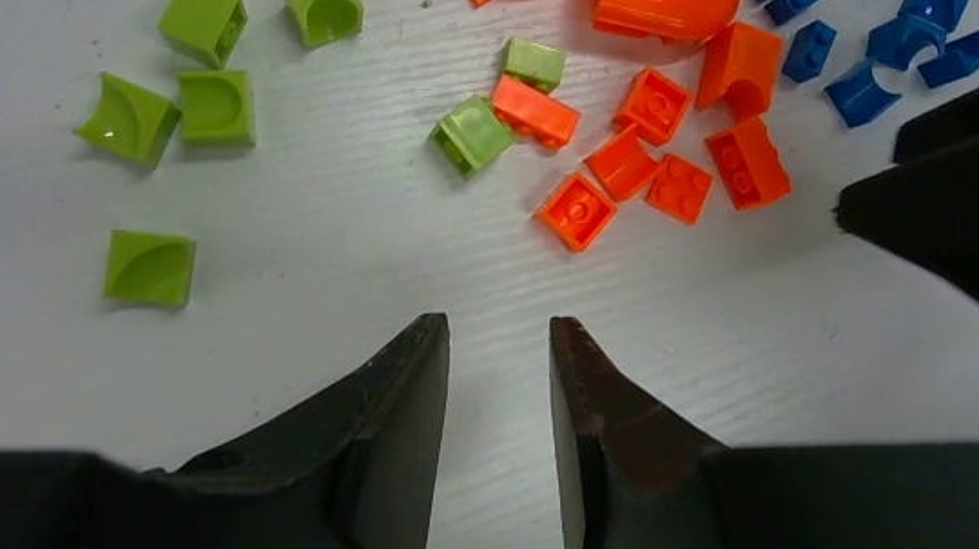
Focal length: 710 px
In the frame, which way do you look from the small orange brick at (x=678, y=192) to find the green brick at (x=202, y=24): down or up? up
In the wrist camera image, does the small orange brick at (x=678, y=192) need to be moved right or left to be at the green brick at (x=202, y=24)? left
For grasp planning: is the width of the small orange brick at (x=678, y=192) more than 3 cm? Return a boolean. false
